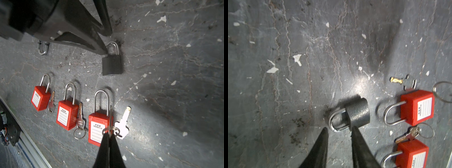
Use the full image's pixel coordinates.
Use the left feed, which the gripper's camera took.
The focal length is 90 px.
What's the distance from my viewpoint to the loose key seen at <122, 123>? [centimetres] Roughly 15.5cm from the viewpoint.
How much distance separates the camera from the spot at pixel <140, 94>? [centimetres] Looks like 14.3cm.
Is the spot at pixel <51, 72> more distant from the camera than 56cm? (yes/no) No.
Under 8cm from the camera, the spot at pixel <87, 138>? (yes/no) No.
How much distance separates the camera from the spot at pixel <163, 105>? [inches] 5.2in from the camera.
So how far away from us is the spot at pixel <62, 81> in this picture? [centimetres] It's 21.2cm away.
